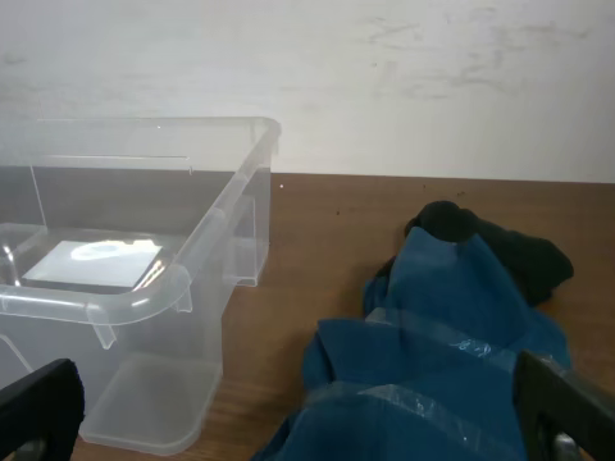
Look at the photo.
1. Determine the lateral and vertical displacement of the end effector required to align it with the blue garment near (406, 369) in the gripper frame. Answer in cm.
6.8 centimetres to the right and 9.0 centimetres down
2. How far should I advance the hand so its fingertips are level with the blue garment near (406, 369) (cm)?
10.0 centimetres
